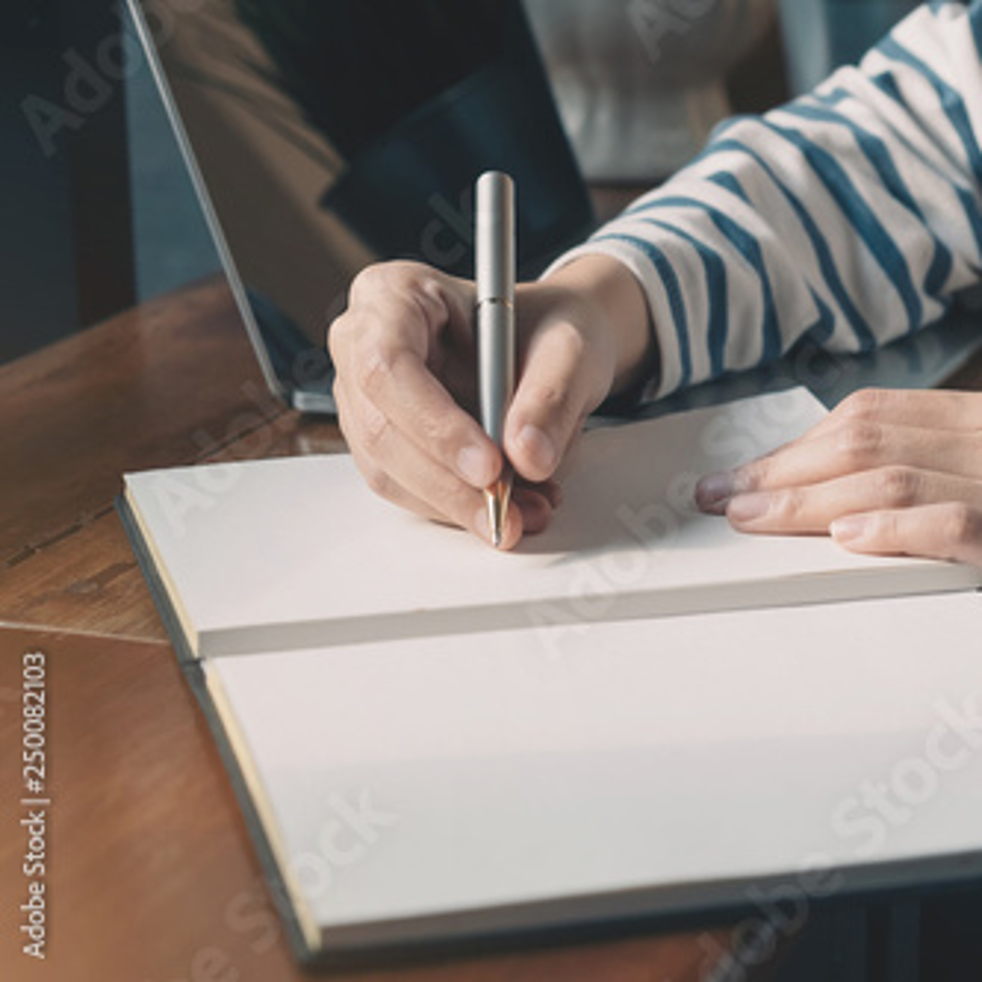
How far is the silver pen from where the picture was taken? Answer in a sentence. Relative to the camera, the silver pen sits at a depth of 0.671 m.
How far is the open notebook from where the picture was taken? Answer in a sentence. Relative to the camera, the open notebook sits at a depth of 0.563 m.
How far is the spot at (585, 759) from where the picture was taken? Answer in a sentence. Relative to the camera, the spot at (585, 759) sits at a depth of 0.542 m.
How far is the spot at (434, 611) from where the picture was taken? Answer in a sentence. Relative to the camera, the spot at (434, 611) sits at a depth of 0.599 m.
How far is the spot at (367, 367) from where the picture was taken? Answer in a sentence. Relative to the camera, the spot at (367, 367) sits at a depth of 0.670 m.
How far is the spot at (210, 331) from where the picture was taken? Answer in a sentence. Relative to the camera, the spot at (210, 331) sits at a depth of 0.854 m.
